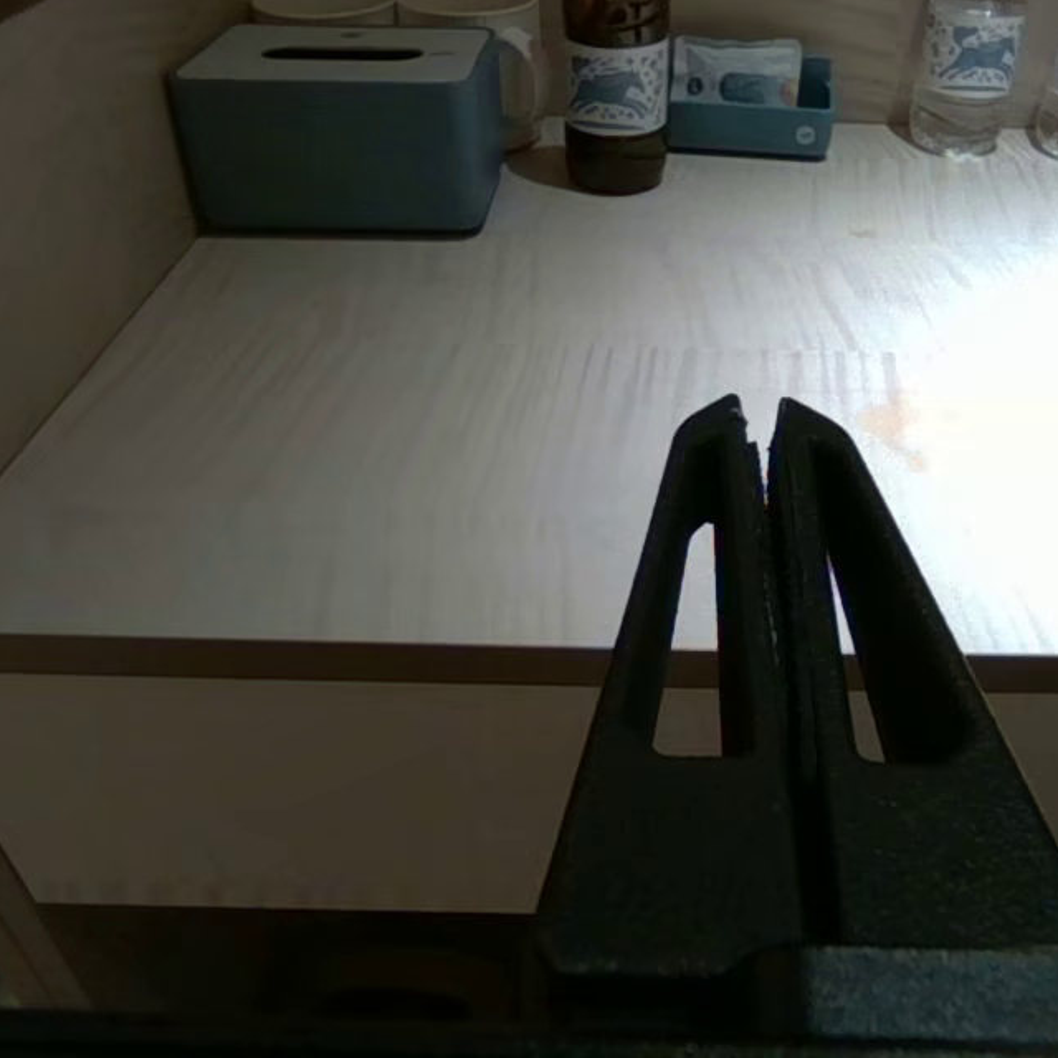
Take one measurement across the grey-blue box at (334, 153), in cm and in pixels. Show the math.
Physical span ≈ 11.8 cm
Endpoints: (334, 28), (334, 230)
Span in the image = 230 - 28 = 202 px
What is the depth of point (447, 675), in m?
0.378
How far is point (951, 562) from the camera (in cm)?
40.5
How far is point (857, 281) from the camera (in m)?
0.588
